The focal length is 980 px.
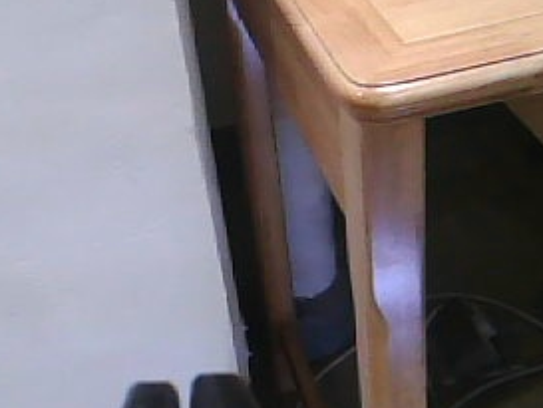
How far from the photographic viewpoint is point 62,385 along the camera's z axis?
3.260ft

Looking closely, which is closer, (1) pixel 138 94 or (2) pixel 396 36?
(2) pixel 396 36

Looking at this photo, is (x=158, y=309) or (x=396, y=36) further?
(x=158, y=309)

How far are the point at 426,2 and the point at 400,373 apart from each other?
25.5 centimetres

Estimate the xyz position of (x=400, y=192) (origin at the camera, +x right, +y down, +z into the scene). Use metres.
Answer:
(0.077, -0.007, 0.606)

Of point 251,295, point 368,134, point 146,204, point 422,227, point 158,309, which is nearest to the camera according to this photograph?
point 368,134

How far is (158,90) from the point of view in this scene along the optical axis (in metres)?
0.839

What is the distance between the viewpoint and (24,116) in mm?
819

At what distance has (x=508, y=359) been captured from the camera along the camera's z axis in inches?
55.43

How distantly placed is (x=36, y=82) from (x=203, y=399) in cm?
72.7

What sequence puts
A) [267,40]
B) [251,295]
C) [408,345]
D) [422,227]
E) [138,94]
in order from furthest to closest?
[251,295], [138,94], [267,40], [408,345], [422,227]

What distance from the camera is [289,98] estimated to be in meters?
0.733

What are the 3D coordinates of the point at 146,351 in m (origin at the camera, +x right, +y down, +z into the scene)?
(-0.127, 0.150, 0.998)

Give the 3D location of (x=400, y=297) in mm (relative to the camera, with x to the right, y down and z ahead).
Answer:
(84, 61, 659)

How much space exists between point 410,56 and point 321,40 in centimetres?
6.0

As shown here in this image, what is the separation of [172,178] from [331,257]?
51.1 cm

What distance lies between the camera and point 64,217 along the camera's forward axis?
88.5cm

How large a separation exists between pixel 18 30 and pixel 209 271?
311 millimetres

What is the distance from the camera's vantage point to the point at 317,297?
4.538 feet

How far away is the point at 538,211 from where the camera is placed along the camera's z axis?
5.457ft

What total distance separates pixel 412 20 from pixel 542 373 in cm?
89.9

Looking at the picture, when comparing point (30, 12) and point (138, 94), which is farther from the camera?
point (138, 94)

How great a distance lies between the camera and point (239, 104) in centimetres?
110.2
